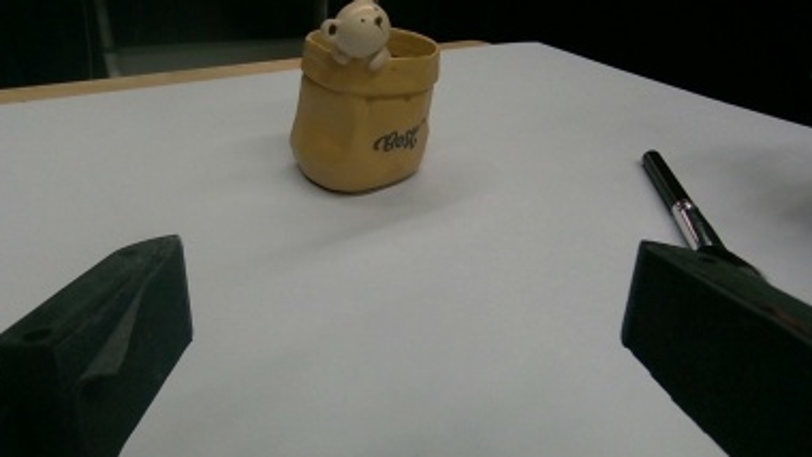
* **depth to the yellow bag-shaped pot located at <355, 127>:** 24.6 centimetres
